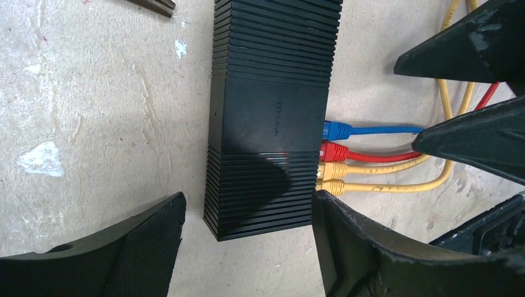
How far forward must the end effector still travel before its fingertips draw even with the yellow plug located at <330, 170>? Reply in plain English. In the gripper's forward direction, the gap from the tips to the yellow plug located at <330, 170> measures 3.3 cm.
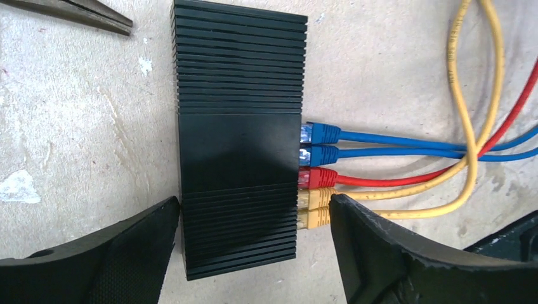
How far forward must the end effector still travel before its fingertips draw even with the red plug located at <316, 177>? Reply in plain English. In the gripper's forward direction, the gap from the tips to the red plug located at <316, 177> measures 2.4 cm.
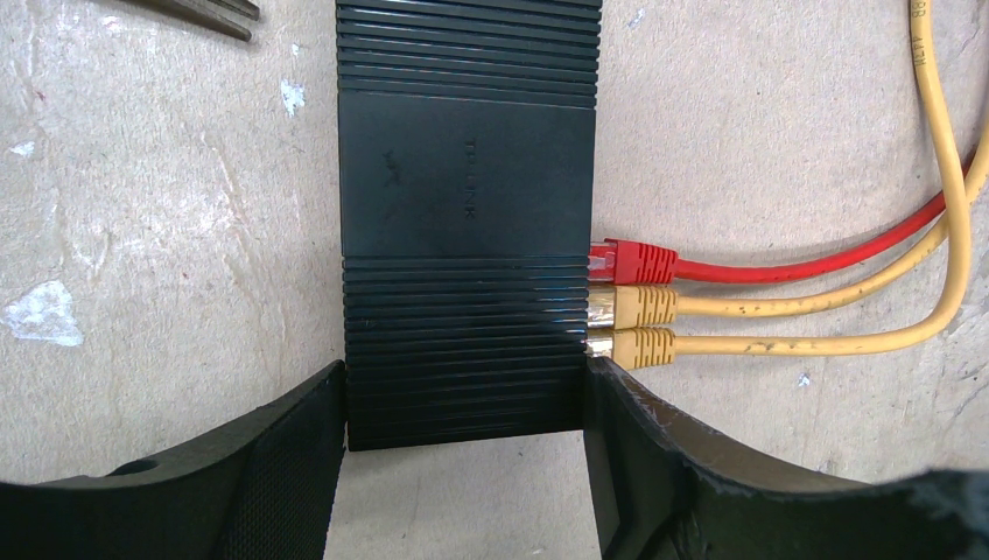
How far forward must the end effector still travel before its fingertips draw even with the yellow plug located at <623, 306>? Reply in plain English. In the gripper's forward direction, the gap from the tips to the yellow plug located at <623, 306> measures 1.4 cm.
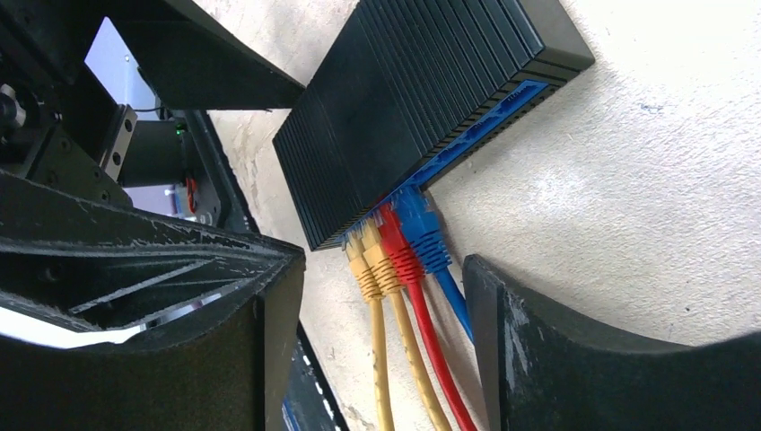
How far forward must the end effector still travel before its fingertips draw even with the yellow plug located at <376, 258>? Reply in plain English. In the gripper's forward direction, the gap from the tips to the yellow plug located at <376, 258> measures 2.3 cm.
